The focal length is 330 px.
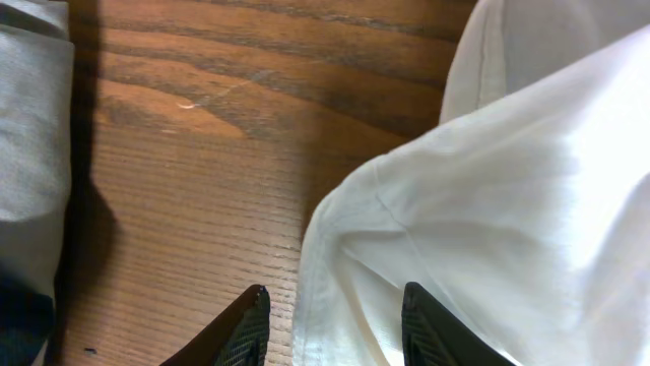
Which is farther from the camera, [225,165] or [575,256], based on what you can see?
[225,165]

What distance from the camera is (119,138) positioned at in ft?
0.433

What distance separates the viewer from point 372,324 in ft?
0.353

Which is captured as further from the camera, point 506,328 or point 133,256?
point 133,256

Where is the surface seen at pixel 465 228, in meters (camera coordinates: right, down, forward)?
(0.042, 0.013, 0.099)

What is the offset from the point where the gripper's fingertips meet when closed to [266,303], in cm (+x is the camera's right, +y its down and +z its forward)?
(-1.7, 0.1, 0.1)

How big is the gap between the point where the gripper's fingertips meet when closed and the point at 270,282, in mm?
38

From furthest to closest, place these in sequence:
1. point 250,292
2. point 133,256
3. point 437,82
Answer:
1. point 133,256
2. point 437,82
3. point 250,292

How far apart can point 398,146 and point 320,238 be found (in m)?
0.040

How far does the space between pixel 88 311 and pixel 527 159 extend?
185 mm

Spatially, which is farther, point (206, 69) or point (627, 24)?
point (206, 69)

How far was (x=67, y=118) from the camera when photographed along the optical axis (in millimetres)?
120

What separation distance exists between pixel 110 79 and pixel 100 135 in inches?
0.91

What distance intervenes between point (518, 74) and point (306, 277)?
0.093 m

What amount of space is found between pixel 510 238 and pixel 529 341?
3.3 centimetres

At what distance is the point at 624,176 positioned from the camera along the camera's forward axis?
9.0cm

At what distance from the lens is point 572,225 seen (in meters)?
0.092

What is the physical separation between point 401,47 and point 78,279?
6.51 inches

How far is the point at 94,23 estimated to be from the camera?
0.127 meters

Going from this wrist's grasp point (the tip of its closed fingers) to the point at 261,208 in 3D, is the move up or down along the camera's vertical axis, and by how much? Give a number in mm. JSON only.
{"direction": "up", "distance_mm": 24}

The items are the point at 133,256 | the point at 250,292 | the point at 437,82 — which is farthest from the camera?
the point at 133,256

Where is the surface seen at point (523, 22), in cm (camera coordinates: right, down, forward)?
(5.8, -4.8, 9.7)

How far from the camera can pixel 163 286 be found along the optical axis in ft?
0.450

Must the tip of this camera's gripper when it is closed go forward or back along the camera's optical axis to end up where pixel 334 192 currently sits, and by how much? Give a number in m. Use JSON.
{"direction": "forward", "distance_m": 0.019}

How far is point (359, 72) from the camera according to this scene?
0.111m

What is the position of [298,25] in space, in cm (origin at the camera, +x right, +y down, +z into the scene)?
(-1.0, -5.4, 11.3)

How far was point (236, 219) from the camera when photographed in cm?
12.6
